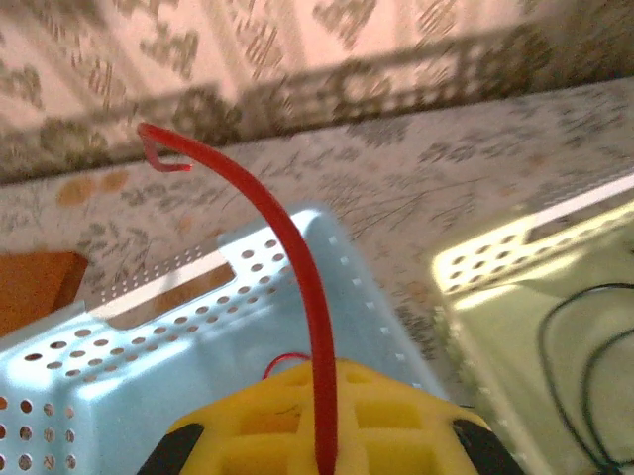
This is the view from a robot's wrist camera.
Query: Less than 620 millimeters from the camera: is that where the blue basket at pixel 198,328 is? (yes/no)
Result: yes
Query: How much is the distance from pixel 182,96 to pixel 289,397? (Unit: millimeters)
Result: around 337 millimeters
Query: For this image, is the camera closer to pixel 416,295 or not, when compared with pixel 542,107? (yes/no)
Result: yes
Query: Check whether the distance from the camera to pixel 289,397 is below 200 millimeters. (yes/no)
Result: yes
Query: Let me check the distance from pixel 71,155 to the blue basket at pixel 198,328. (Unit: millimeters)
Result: around 265 millimeters
